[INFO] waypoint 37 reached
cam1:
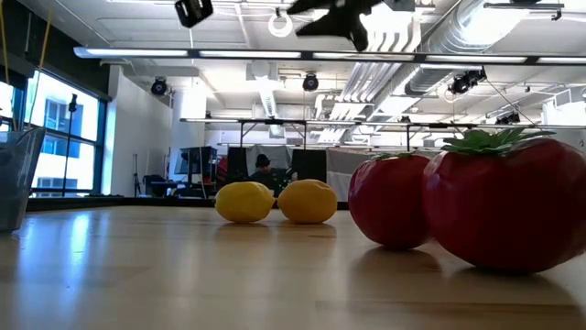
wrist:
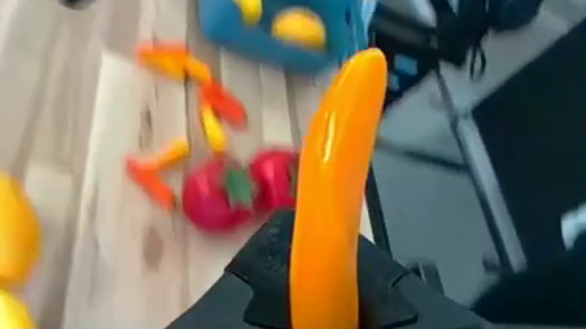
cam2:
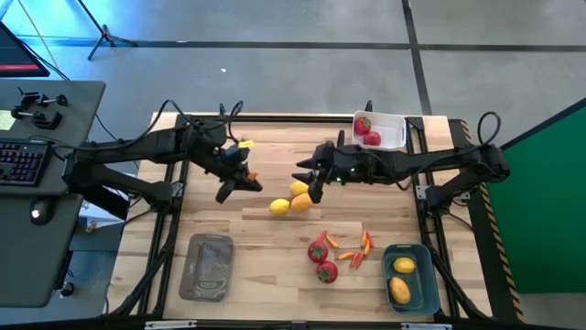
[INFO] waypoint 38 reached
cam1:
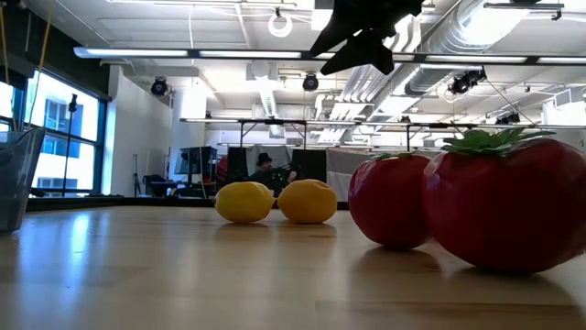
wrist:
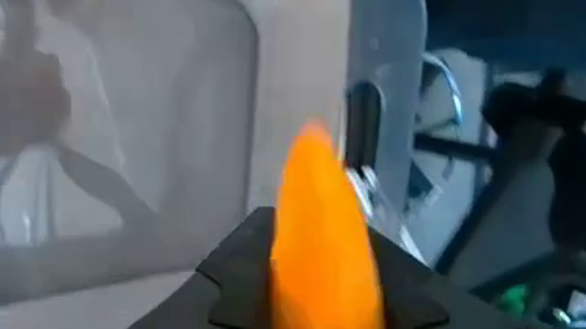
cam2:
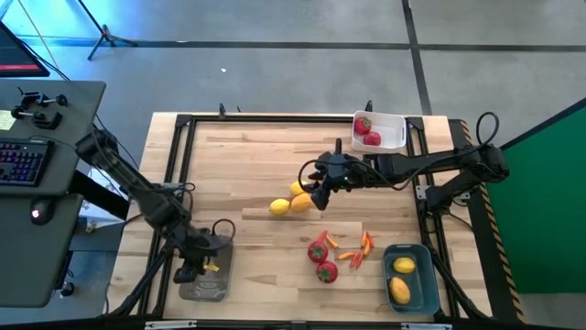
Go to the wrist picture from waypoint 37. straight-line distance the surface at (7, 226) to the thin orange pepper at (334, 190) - 30.9 cm
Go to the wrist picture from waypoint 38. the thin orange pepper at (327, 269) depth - 7.4 cm
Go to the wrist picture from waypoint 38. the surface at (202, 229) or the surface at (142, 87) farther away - the surface at (202, 229)
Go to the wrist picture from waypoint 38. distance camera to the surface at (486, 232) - 83.4 cm
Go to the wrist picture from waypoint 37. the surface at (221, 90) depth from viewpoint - 53.6 cm
